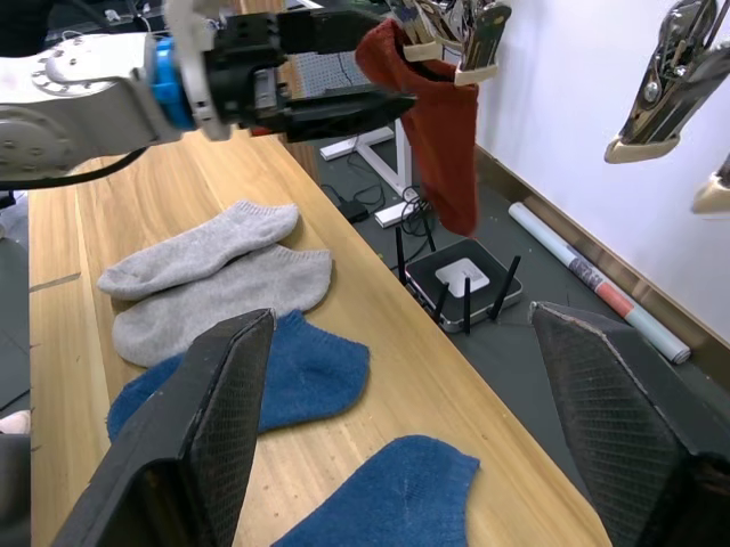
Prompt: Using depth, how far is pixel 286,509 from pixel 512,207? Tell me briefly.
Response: About 1230 mm, straight-line.

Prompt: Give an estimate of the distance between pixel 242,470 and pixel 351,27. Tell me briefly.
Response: Around 280 mm.

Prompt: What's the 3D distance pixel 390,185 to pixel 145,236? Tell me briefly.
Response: Somewhere around 1142 mm.

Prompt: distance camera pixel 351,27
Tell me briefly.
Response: 282 mm.

